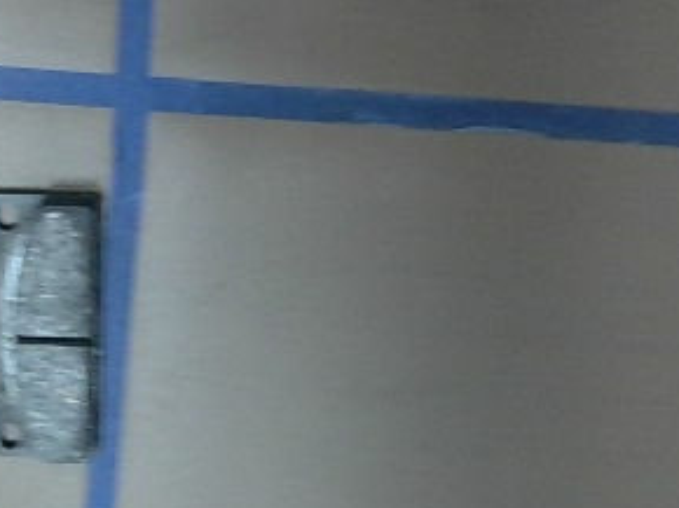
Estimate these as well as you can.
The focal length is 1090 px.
Could you tell me how far apart pixel (x=36, y=160) and pixel (x=504, y=338) really are in metres? ~0.154 metres
Estimate the camera's range to pixel (x=661, y=78). Use metres. ~0.323 metres
Can you tell how far pixel (x=399, y=204) is from the camera in metres? ~0.328 metres
Which object lies further away from the lens, pixel (x=36, y=160) or pixel (x=307, y=478)? pixel (x=307, y=478)
Estimate how far pixel (x=307, y=478) lies from pixel (x=609, y=230) in the physical scene. Use metres. ~0.123 metres
In three-dimensional space, how far apart are pixel (x=661, y=78) and pixel (x=600, y=17) in metres? ~0.026 metres
